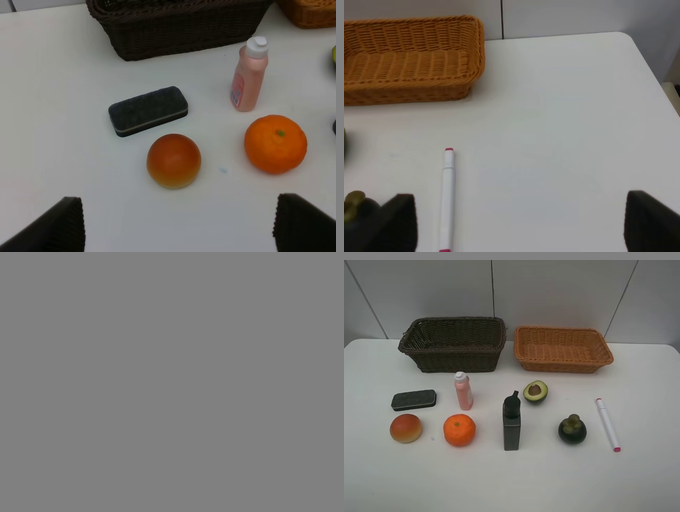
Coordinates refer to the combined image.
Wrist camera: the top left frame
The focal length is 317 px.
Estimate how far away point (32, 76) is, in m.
0.482
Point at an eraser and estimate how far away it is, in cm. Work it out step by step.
Location: (148, 111)
Edge pixels: (111, 122), (185, 98)
Size in the image = √((185 - 111)² + (122 - 98)²) = 78 px
Real size ≈ 10.4 cm
Depth = focal length · real size / size in the image = 317 · 10.4 / 78 = 42.3 cm
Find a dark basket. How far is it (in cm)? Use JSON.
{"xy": [179, 32], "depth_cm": 47.4}
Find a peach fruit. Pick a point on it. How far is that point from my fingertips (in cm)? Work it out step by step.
Where the fingertips would meet: at (179, 205), depth ≈ 12.4 cm
Peach fruit: at (173, 160), depth ≈ 33.8 cm
Forward = object depth - fingertip depth = 33.8 - 12.4 = 21.4 cm
Right of the fingertips ≈ -0.1 cm
Down from the fingertips ≈ 0.4 cm
Distance = √(forward² + right² + down²) = √(21.4² + (-0.1)² + 0.4²) = 21.4 cm
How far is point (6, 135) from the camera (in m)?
0.412
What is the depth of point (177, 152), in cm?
34.1
